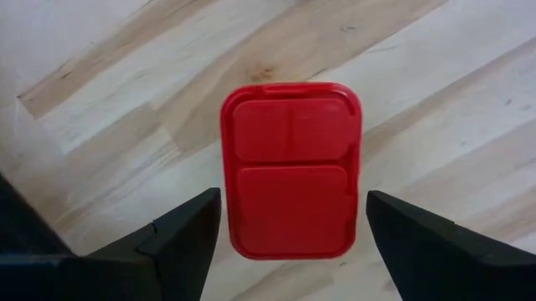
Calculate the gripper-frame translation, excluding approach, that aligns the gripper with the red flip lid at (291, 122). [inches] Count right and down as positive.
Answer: -0.1, -1.3
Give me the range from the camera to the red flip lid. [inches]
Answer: 3.7
